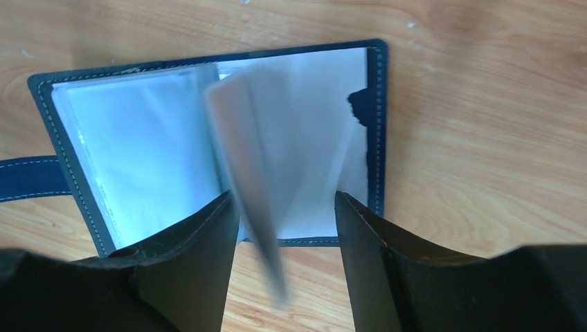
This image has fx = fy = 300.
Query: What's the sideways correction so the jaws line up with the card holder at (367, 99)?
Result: 1.6 in right
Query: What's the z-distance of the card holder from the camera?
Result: 5.1 in
